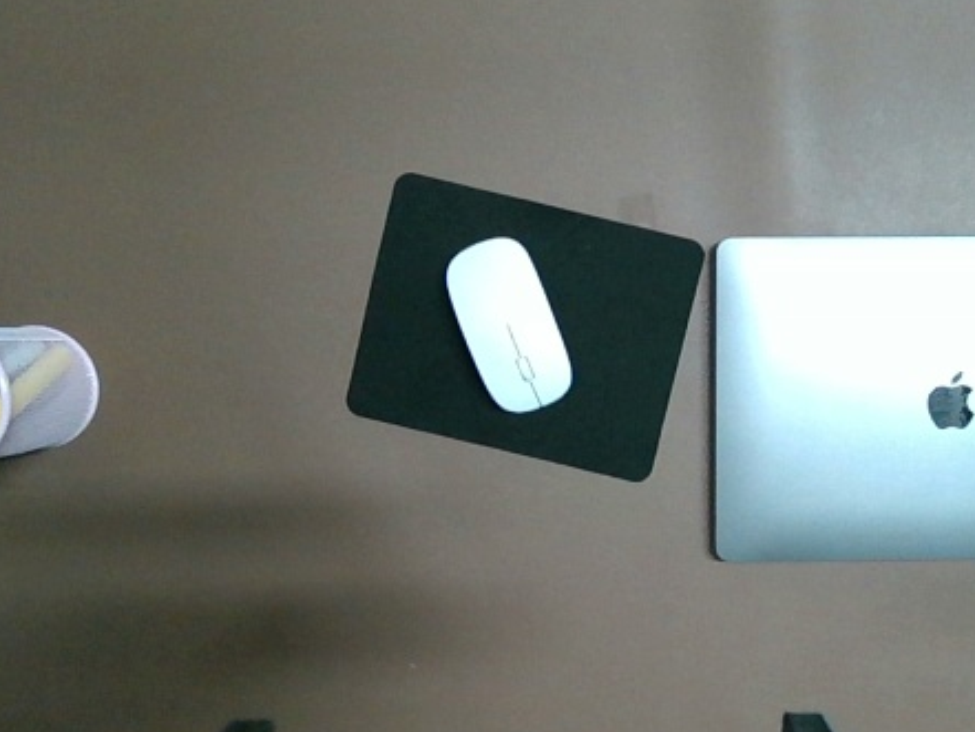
Prompt: If you could just squeeze the silver-grey laptop through an opening, would the white mouse make it through that same opening?
Response: Yes

Prompt: Pulling the silver-grey laptop toward the side edge of the photo it's farthest from: right or left?
Response: Left

Prompt: Which direction should a lid resting on the white mouse be shifted in the image to cover the silver-grey laptop instead, left or right?
Response: Right

Prompt: On a crowded shelf, which would be harder to squeeze into a gap, the silver-grey laptop or the white mouse?
Response: The silver-grey laptop

